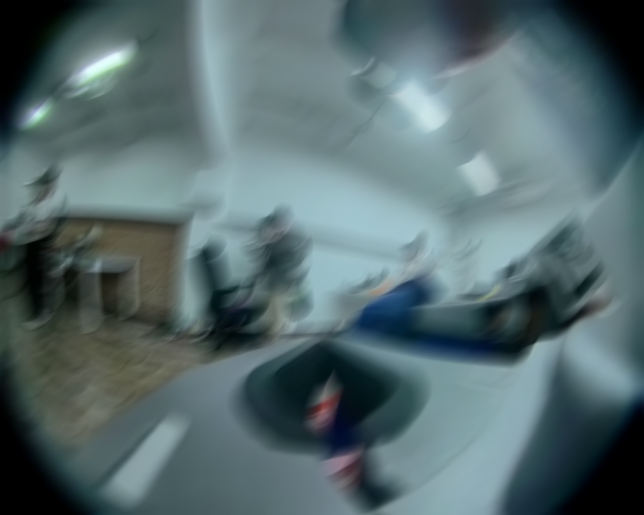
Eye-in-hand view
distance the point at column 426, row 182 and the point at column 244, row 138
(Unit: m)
Estimated: 3.57 m.
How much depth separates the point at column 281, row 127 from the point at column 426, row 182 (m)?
Approximately 0.89 m.
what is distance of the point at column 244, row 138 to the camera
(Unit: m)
Looks like 1.67 m.
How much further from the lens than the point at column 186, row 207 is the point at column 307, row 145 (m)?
Approximately 0.56 m.
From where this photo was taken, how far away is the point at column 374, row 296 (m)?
Depth: 1.41 m.
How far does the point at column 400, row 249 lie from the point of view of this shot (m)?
2.63 m from the camera.
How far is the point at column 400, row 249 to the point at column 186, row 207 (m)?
About 3.40 m, straight-line.
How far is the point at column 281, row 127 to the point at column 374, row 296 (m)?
About 2.70 m apart.
